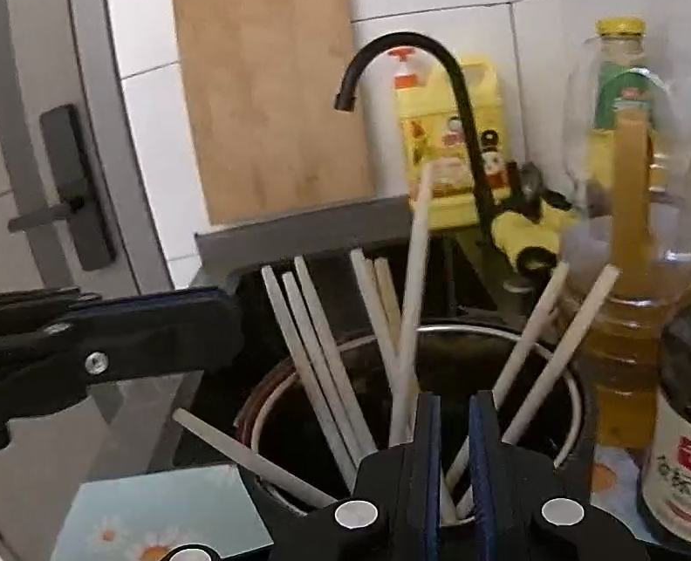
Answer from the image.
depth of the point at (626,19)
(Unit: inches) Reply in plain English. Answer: Looking through the camera, the point at (626,19) is about 12.9 inches away.
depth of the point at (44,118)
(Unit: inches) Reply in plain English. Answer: Looking through the camera, the point at (44,118) is about 29.8 inches away.
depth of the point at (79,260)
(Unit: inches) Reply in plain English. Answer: Looking through the camera, the point at (79,260) is about 33.7 inches away.
